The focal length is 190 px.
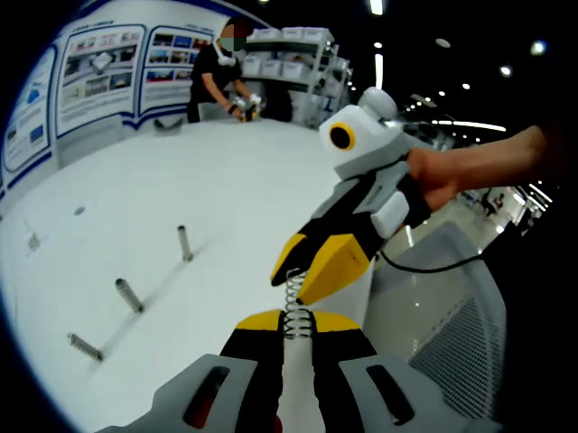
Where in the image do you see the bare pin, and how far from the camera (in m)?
(185,242), 0.228 m

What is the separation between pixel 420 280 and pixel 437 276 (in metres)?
0.03

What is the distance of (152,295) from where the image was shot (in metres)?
0.18

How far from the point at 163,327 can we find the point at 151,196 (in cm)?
30.9

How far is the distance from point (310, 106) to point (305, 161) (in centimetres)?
191.4

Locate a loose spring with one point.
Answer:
(291, 296)

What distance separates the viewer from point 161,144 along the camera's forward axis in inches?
24.59

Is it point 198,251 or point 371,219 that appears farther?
point 198,251

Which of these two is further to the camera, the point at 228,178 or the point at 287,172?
the point at 287,172

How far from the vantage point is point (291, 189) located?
0.49m

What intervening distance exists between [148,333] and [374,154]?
0.30 m

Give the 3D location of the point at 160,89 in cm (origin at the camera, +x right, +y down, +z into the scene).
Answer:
(-148.9, -148.6, 139.3)

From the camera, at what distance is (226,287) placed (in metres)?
0.23

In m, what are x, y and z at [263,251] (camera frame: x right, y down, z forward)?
(-0.046, 0.048, 0.298)

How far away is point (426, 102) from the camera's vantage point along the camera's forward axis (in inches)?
153.86

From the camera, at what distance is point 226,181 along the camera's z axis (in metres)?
0.46

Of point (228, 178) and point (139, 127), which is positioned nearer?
point (228, 178)

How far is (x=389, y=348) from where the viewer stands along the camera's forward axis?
186 mm

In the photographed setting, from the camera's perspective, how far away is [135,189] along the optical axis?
1.143 ft
